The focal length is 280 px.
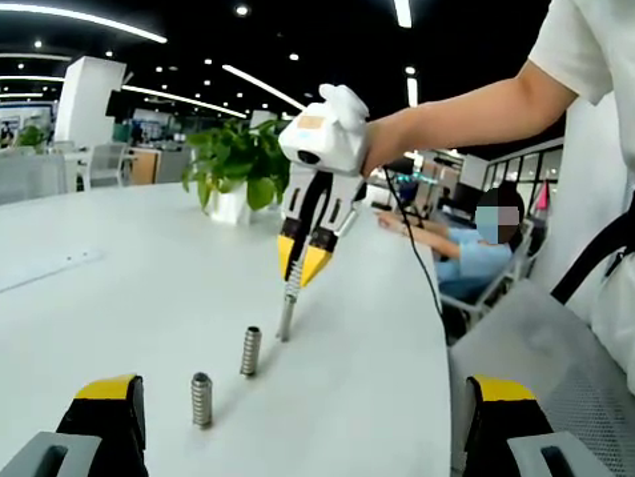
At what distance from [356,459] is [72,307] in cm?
36.7

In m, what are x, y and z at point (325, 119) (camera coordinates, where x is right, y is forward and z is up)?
(0.008, 0.231, 0.104)

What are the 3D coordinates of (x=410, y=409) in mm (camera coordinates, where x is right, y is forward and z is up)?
(103, 249, -179)

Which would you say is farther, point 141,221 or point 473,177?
point 473,177

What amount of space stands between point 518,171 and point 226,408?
595.9cm

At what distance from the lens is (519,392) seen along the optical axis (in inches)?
2.83

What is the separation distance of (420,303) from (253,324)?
1.135 feet

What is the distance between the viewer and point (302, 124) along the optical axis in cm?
23.8

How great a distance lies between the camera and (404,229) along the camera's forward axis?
1.176 m

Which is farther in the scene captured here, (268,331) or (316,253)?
(268,331)

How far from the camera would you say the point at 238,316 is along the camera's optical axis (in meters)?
0.350

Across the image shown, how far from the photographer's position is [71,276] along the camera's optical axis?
0.305 m

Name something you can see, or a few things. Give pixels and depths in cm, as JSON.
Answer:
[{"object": "leafy plant", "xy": [240, 163], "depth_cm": 66.5}]

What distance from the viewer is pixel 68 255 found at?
0.355 metres

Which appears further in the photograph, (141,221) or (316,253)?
(141,221)

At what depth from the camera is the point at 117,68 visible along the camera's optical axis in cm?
395.1

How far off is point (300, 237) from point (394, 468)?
251 millimetres

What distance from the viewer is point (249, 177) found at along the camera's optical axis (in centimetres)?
67.9
